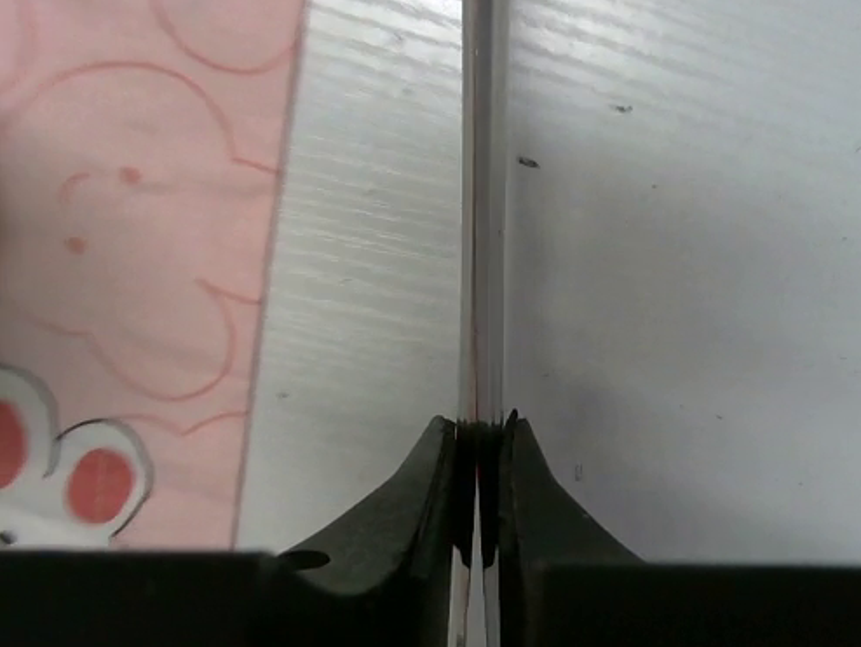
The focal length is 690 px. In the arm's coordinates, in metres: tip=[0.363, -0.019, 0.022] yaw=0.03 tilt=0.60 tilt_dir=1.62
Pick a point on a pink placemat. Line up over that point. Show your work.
Pink placemat: at (131, 51)
Spot straight below the gripper: (484, 435)
Gap right in the image ≈ -0.073 m
Gap up in the image ≈ 0.079 m
Image right, in the arm's axes = (cos(yaw), sin(yaw)) = (cos(0.03), sin(0.03)) = (1.000, 0.030)
Image up, in the arm's axes = (-sin(yaw), cos(yaw)) = (-0.030, 1.000)
Move = gap right × image right + gap up × image up = -0.073 × (1.000, 0.030) + 0.079 × (-0.030, 1.000) = (-0.075, 0.077) m
New position = tip + move = (0.363, -0.019) + (-0.075, 0.077) = (0.288, 0.058) m
Length of the move = √((-0.075)² + 0.077²) = 0.107 m
Lined up before the move (within 0.02 m)? 0.107 ≥ 0.02, so no
